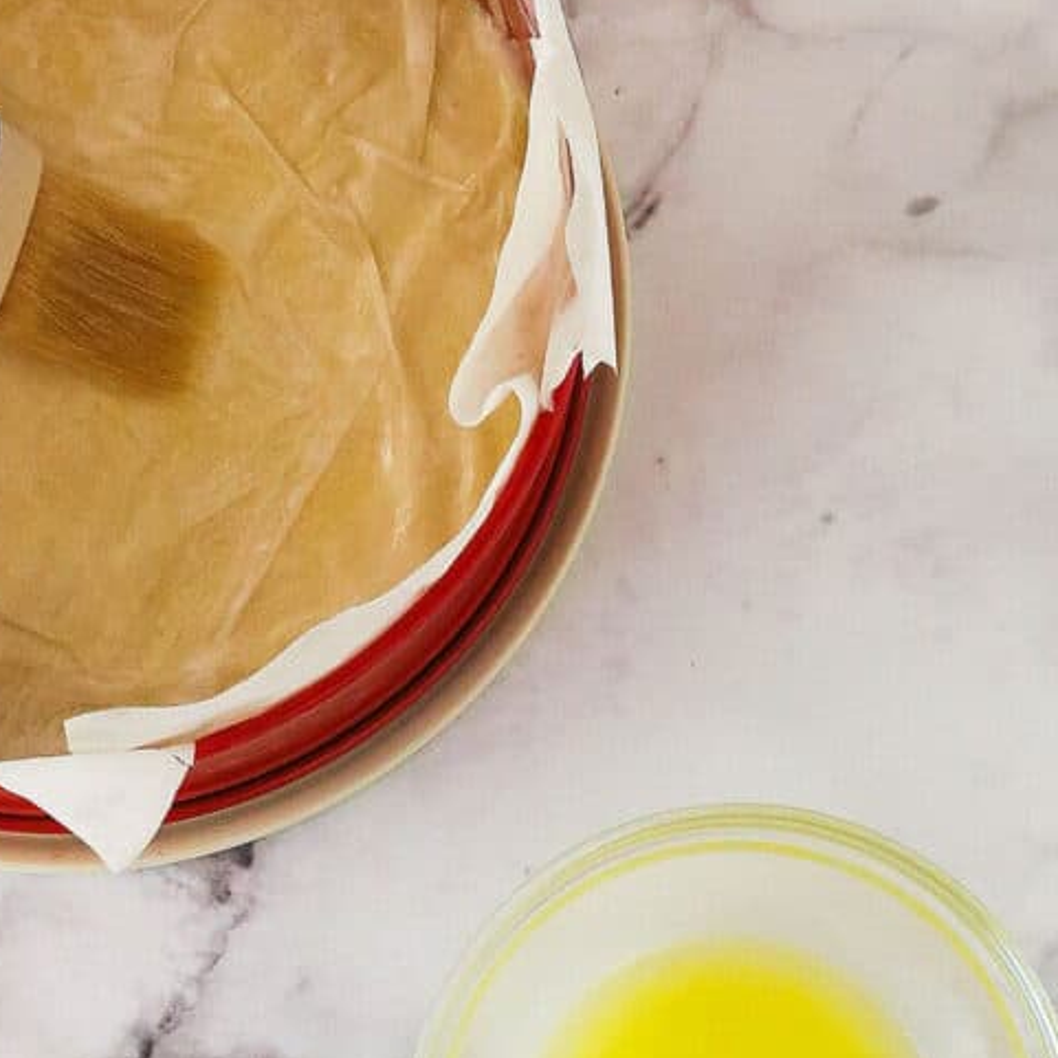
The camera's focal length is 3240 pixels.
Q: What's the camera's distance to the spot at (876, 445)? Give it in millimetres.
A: 731
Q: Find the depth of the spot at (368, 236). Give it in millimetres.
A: 691
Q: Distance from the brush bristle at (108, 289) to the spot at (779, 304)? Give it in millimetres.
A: 159
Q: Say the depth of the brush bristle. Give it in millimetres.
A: 680
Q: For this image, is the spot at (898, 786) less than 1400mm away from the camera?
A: yes
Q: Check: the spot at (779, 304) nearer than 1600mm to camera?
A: yes
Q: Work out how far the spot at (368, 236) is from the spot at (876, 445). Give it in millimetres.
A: 130
